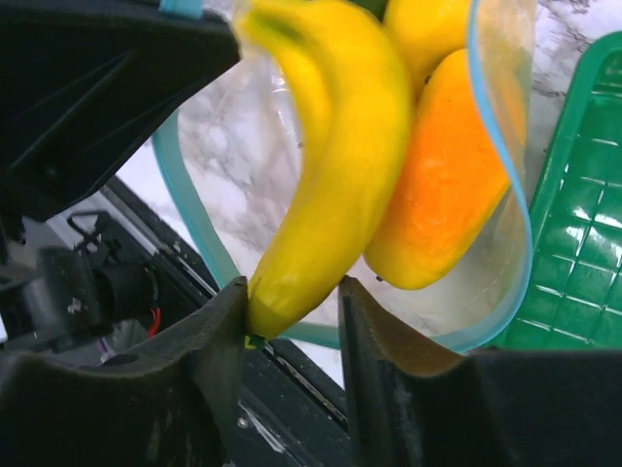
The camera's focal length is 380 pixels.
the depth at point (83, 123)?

~115 millimeters.

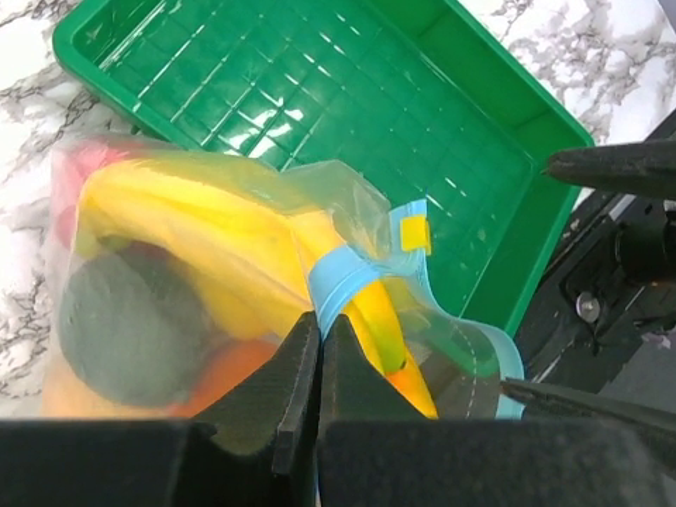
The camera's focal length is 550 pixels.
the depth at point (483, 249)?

~497 millimeters.

